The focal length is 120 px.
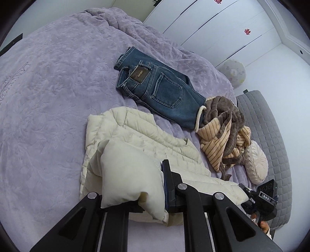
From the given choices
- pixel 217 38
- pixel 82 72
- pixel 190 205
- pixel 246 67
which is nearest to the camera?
pixel 190 205

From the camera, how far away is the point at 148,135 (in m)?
0.341

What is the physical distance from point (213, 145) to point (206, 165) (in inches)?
4.06

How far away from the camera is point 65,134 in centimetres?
22.3

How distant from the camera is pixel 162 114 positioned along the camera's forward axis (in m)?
0.438

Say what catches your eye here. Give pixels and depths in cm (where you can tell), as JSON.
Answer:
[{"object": "bed", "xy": [48, 87]}, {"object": "striped robe", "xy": [223, 131], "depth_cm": 47.6}]

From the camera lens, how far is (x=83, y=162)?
0.772 ft

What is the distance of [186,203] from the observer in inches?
2.53

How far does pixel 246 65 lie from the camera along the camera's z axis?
144.4 cm

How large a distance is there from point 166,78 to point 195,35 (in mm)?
1705

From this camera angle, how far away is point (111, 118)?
0.936 feet

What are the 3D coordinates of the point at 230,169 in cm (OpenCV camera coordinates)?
(48.6, 24.5, 63.6)

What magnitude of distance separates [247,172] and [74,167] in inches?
37.75

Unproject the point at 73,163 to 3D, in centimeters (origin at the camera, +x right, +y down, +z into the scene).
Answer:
(-18.9, 7.2, 21.7)

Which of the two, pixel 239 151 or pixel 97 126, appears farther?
pixel 239 151

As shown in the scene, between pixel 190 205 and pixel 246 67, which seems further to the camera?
pixel 246 67

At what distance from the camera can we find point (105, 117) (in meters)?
0.275

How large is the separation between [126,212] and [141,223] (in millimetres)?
243
